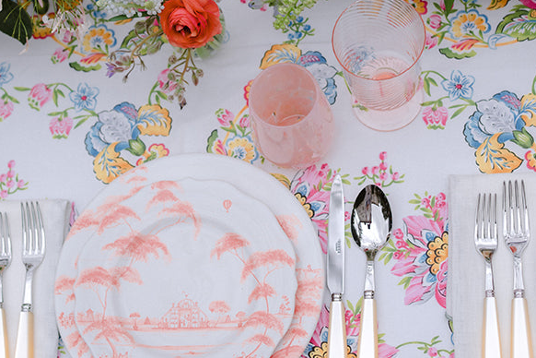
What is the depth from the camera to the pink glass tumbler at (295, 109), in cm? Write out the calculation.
Edges: (290, 62), (290, 169)
Actual size across the view ≈ 14.7 cm
Size in the image = 169 − 62 = 107 px
Focal length ≈ 720 px
Depth = focal length × actual size ÷ size in the image = 720 × 14.7 ÷ 107 = 98.9 cm
